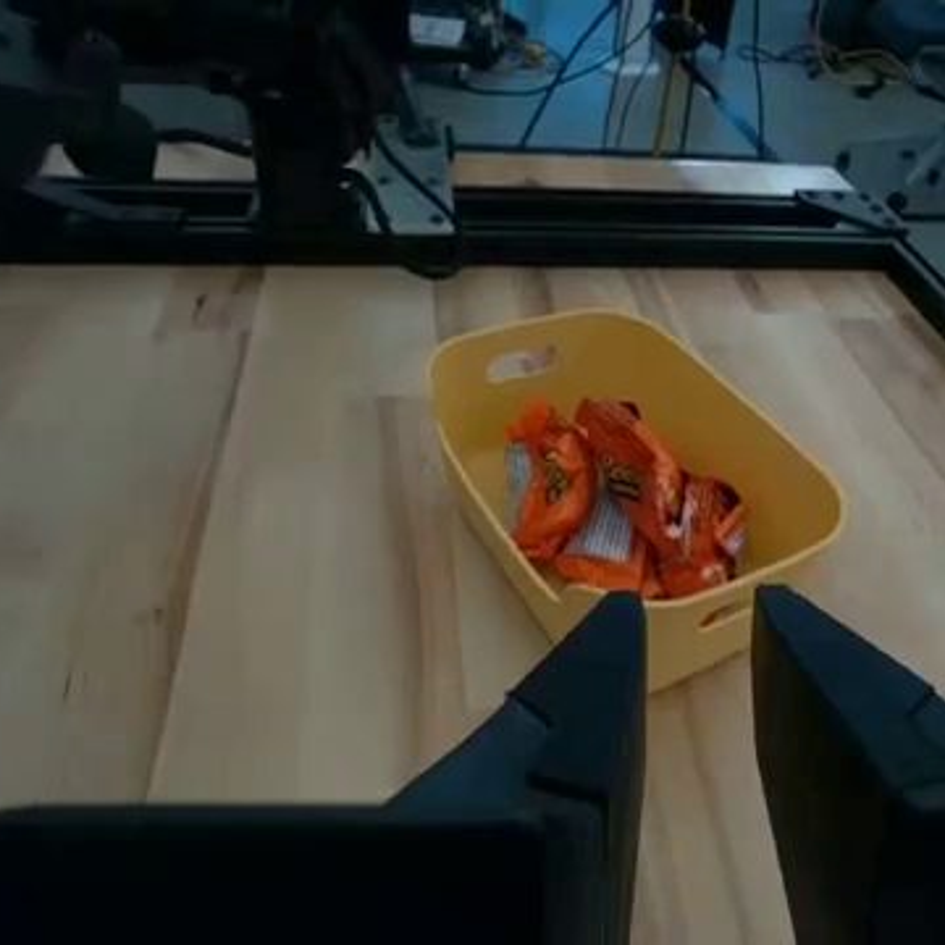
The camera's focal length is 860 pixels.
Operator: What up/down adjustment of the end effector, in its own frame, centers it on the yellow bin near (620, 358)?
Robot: 2.6 centimetres down.
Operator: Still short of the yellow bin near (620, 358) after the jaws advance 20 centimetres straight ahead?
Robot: Yep.
